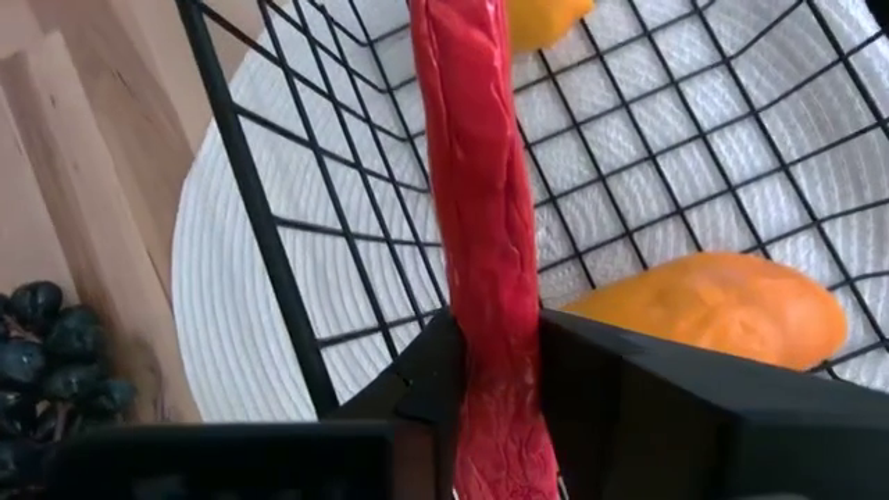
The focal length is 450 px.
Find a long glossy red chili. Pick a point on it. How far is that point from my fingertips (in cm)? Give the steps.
Where the fingertips would meet: at (497, 328), depth ≈ 10.9 cm
Long glossy red chili: at (479, 264), depth ≈ 8.5 cm
Forward = object depth - fingertip depth = 8.5 - 10.9 = -2.4 cm
Right of the fingertips ≈ -0.6 cm
Down from the fingertips ≈ -1.6 cm
Distance = √(forward² + right² + down²) = √((-2.4)² + (-0.6)² + (-1.6)²) = 2.9 cm
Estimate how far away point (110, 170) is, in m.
0.239
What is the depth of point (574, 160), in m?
0.213
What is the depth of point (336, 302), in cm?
21.3
